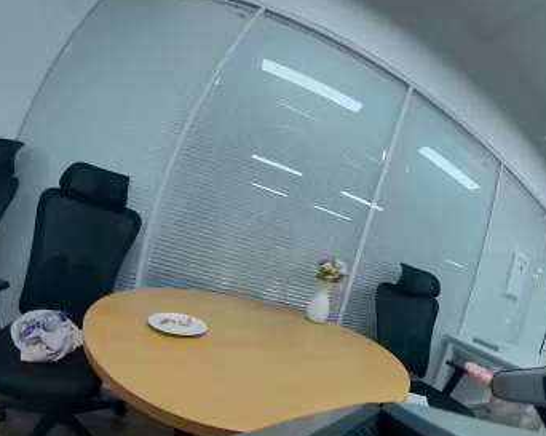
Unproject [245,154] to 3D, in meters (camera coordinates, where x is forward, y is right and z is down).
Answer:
(1.325, -0.149, -0.327)

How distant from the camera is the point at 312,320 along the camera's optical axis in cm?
101.6

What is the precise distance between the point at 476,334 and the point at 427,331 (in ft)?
2.72

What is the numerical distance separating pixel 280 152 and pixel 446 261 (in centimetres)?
130.0

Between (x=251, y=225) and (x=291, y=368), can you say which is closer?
(x=291, y=368)

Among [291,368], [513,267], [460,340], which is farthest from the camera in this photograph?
[513,267]

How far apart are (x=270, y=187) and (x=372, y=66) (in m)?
1.07

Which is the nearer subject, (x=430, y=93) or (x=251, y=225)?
(x=251, y=225)

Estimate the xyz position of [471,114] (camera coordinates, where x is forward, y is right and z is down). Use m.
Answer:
(1.531, 1.511, -0.980)

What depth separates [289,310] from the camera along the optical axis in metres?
1.15

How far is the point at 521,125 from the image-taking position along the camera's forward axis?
1.63m

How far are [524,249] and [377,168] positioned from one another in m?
1.83

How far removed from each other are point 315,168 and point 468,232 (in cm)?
124.3

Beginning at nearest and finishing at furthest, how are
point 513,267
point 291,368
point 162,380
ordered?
point 162,380
point 291,368
point 513,267

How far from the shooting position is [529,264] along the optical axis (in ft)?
4.82

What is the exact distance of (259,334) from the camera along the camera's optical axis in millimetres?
708

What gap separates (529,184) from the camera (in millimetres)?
1550

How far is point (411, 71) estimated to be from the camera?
4.914 feet

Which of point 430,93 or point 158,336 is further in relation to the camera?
point 430,93

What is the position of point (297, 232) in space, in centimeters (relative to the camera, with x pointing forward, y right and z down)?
(129.9, 12.7, 7.4)

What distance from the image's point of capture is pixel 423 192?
138.8 cm

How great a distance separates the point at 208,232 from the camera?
1.27 meters

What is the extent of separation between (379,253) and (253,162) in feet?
2.84
